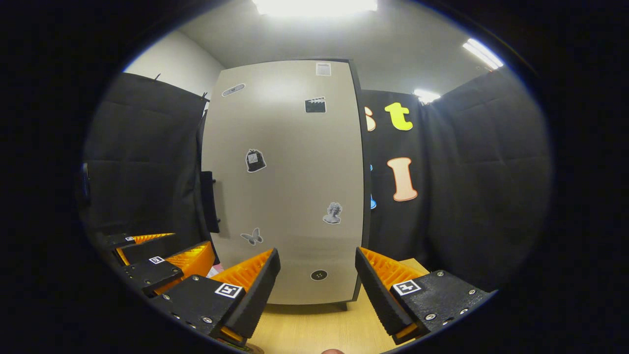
Input: Where along the depth axis is the point at (412, 180), counting from the camera in cm?
Output: 90 centimetres
Input: Does the point at (230, 135) or the point at (393, 280) sit farther from the camera?
Output: The point at (230, 135)
Input: Taking 40 centimetres as the threshold, is the point at (229, 109) beyond it from the camera?
Output: No
Input: Depth of the point at (406, 275) from the viewer in cm?
Output: 8 centimetres
Input: Please tell me whether the point at (381, 266) or the point at (405, 116) is farther from the camera.
Output: The point at (405, 116)
Input: What's the 3D distance the point at (229, 109) to the point at (406, 275) in cm?
Output: 33 centimetres
